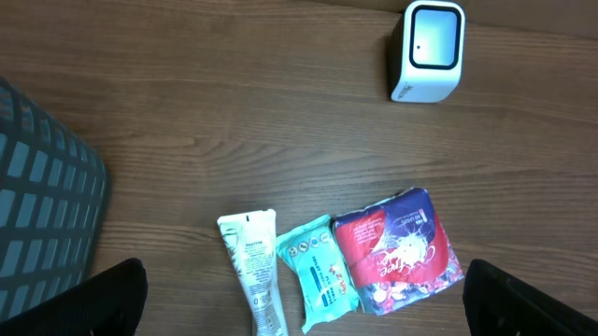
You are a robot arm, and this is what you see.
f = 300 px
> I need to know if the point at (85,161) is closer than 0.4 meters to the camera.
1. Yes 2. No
1
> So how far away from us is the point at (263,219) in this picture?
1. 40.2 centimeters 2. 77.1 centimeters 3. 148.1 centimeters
1
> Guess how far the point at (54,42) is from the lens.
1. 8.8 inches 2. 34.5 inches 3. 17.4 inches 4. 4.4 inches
3
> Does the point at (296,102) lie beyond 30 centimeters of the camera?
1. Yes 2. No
1
